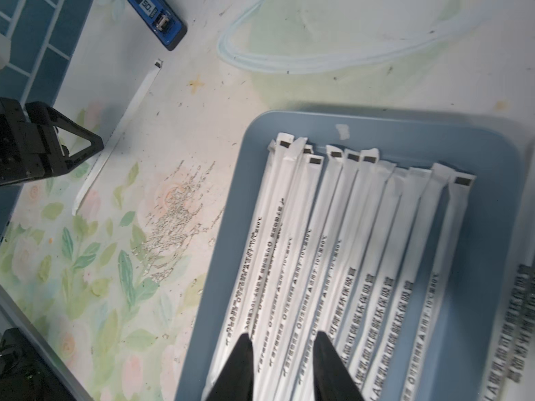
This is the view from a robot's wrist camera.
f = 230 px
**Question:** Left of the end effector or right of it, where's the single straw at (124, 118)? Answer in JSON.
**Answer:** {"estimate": "left"}

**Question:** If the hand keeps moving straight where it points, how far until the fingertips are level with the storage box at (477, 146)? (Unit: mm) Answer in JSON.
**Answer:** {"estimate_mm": 99}

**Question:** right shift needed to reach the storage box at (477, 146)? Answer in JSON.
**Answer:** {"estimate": true}

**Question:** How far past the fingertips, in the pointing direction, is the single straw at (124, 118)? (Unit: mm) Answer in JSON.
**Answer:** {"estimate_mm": 281}

